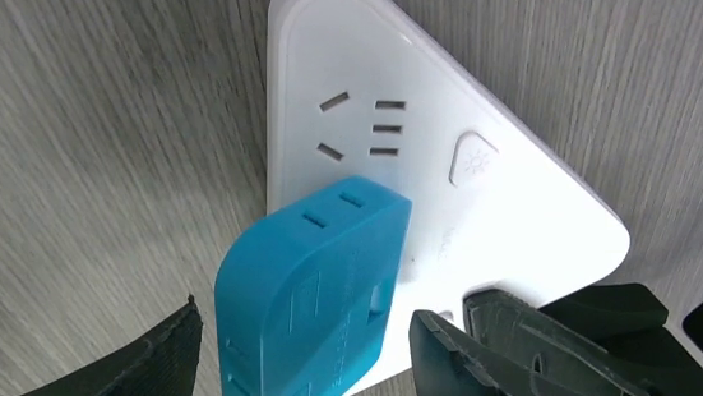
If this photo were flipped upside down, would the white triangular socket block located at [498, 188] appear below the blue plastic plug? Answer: Yes.
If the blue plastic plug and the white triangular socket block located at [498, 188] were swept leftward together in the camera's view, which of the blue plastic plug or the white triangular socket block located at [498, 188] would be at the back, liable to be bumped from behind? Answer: The white triangular socket block.
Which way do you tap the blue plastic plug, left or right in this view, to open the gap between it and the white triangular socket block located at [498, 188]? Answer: Left.
